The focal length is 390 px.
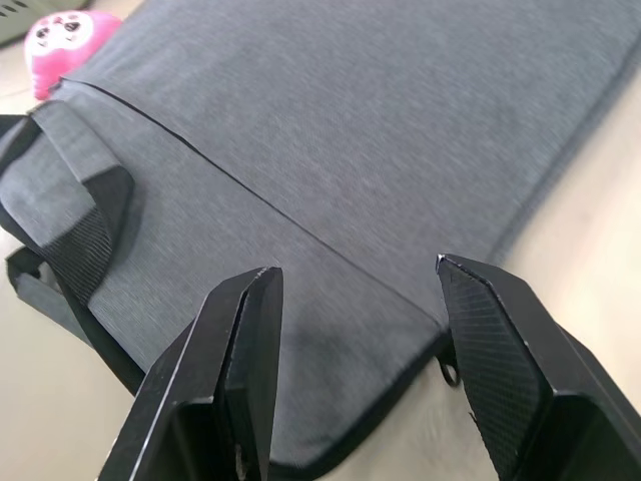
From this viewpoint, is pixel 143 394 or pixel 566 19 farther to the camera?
pixel 566 19

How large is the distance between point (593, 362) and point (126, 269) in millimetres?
159

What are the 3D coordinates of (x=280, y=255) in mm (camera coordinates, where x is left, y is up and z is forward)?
(14, -5, 138)

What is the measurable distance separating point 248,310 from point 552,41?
0.544 ft

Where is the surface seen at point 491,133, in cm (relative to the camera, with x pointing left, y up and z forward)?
(-6.3, 3.9, 14.4)

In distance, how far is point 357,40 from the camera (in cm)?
18.0

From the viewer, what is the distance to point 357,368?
0.395 feet

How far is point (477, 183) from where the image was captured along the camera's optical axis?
0.445 ft

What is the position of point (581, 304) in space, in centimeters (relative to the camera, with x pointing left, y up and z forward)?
(-9.4, -2.3, 13.9)

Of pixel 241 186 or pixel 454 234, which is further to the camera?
pixel 241 186

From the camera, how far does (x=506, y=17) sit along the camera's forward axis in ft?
0.550

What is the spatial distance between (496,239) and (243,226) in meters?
0.088

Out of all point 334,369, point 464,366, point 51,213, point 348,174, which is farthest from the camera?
point 51,213

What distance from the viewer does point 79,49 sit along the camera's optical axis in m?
0.352

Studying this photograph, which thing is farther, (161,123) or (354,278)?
(161,123)

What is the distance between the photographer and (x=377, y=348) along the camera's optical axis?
0.392 ft

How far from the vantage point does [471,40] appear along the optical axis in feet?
0.544

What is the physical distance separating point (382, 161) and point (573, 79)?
80 mm

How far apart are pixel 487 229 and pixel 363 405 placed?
68 mm

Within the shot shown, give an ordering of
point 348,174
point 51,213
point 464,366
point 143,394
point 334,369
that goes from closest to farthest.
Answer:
point 143,394, point 464,366, point 334,369, point 348,174, point 51,213

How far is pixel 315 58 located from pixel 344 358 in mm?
134

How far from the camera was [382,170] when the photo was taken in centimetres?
14.5

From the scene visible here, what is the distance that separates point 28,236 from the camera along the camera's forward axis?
188 mm
